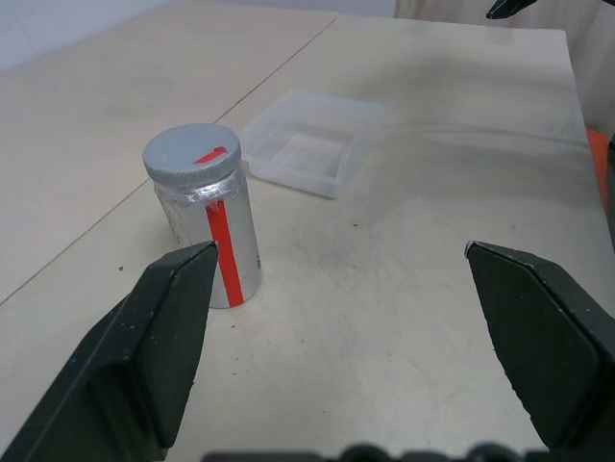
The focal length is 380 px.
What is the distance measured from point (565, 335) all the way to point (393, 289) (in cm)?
18.7

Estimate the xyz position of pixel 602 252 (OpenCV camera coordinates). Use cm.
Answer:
(21.2, 1.4, 26.8)

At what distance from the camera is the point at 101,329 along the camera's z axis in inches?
2.49

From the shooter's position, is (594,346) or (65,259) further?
(65,259)

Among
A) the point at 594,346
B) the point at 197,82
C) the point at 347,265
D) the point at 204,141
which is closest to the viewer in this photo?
the point at 594,346

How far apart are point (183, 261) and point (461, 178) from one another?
30.8 centimetres

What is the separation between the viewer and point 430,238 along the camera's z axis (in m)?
0.283

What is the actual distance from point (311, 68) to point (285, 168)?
25.4cm

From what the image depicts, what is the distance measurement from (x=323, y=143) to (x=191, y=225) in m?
0.215

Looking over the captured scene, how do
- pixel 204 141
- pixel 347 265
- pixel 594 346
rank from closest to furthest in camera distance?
pixel 594 346, pixel 204 141, pixel 347 265

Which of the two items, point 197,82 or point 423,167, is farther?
point 197,82

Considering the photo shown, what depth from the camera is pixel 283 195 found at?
327mm

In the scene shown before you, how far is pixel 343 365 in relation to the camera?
8.46 inches

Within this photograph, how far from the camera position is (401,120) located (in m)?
0.410

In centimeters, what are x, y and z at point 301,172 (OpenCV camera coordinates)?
(-0.6, -5.2, 32.9)

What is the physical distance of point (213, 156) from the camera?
18.5cm

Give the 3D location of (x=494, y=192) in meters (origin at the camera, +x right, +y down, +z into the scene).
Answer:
(0.158, -0.034, 0.320)

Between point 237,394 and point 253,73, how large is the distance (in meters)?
0.433

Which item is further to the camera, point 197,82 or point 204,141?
point 197,82

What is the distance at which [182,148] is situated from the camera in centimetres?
18.9

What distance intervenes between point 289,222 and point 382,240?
0.242ft

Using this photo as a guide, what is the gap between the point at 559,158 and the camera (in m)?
0.356

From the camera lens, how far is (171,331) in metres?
0.071
